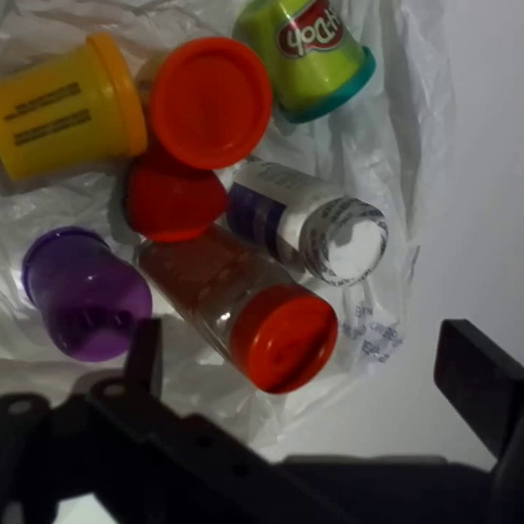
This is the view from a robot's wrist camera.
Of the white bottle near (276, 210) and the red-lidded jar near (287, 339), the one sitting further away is the white bottle.
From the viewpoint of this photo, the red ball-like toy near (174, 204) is 23.1 cm away.
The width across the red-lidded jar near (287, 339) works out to 4.3 cm.
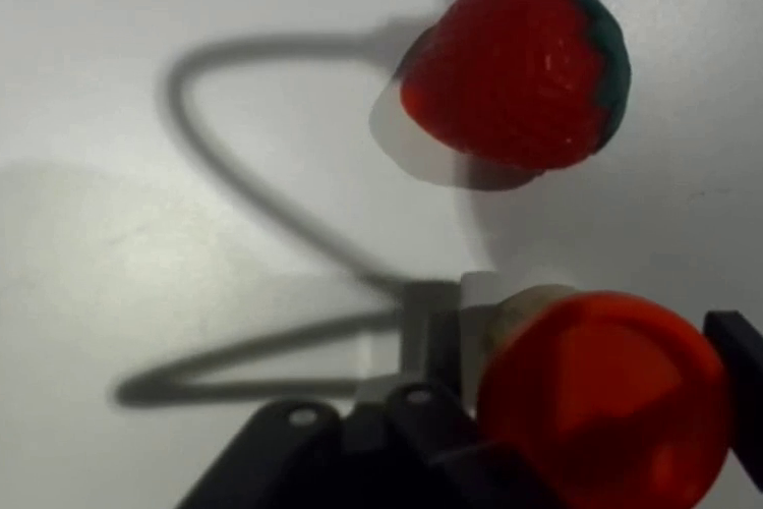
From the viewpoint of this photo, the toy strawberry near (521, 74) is 14.8 cm away.
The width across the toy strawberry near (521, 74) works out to 4.4 cm.
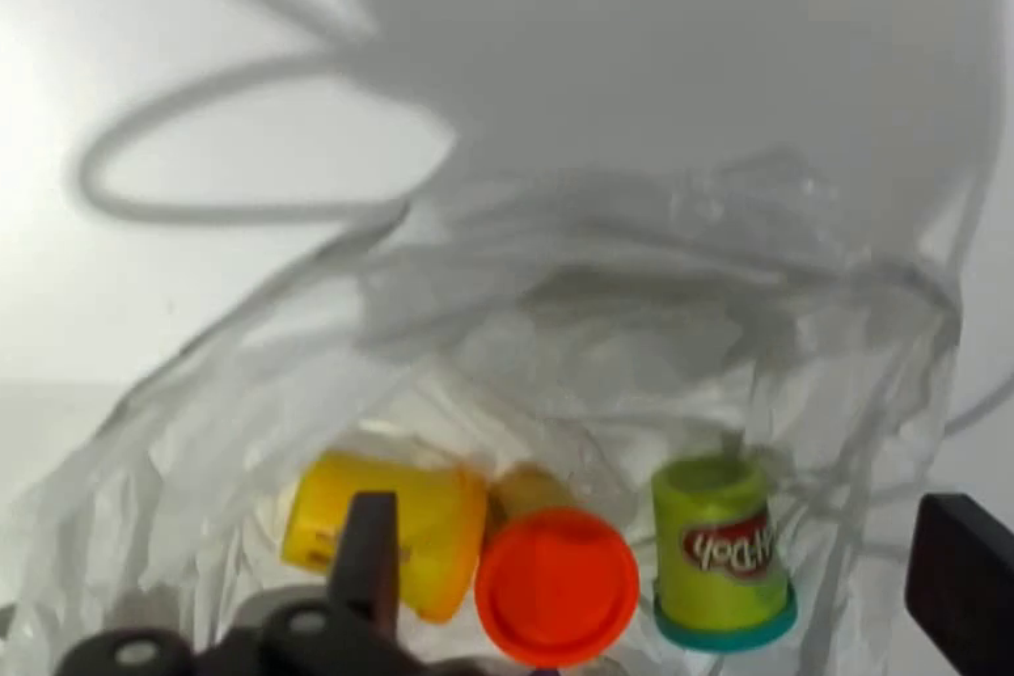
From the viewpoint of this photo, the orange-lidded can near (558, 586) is 29.3 cm away.
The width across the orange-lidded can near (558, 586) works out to 5.1 cm.
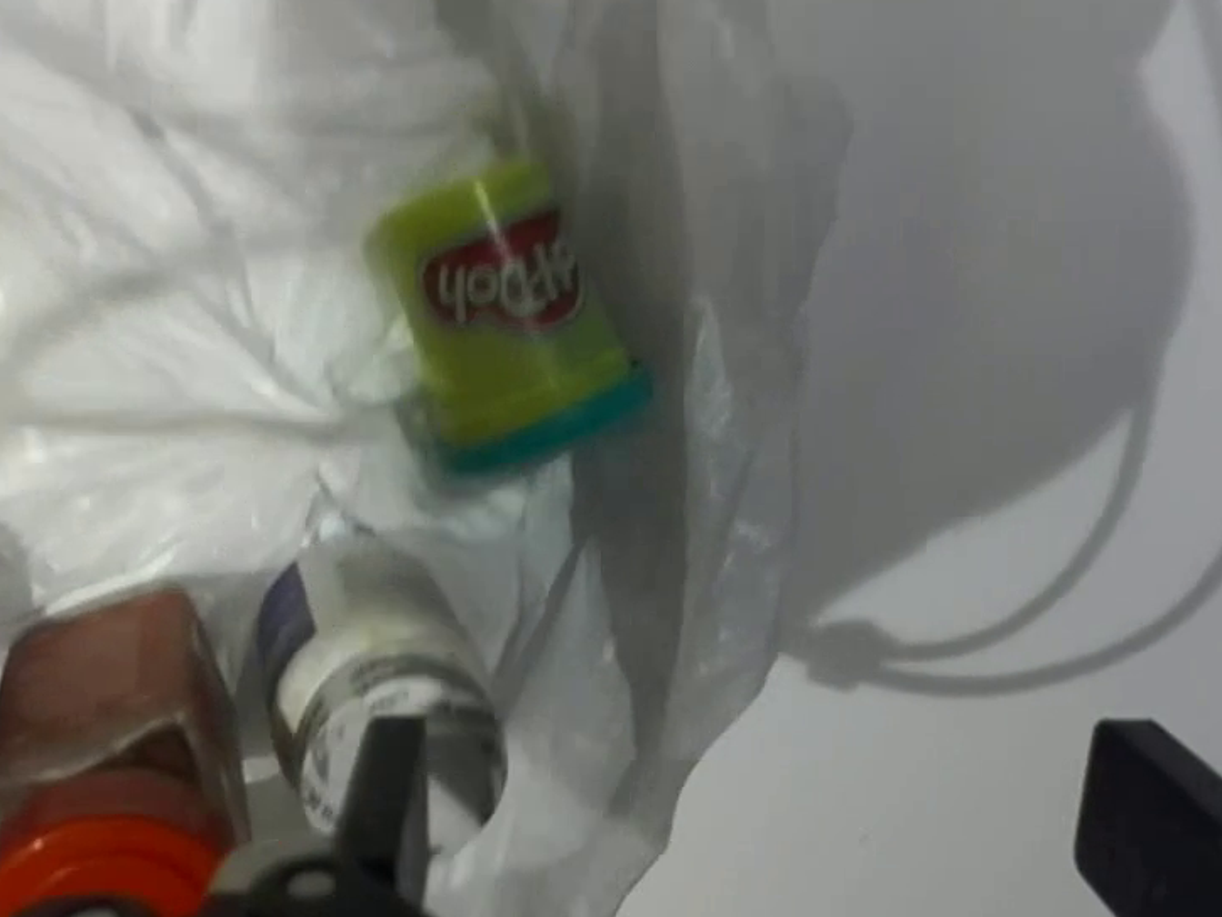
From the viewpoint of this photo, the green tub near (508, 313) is 24.8 cm away.
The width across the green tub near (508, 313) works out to 3.8 cm.
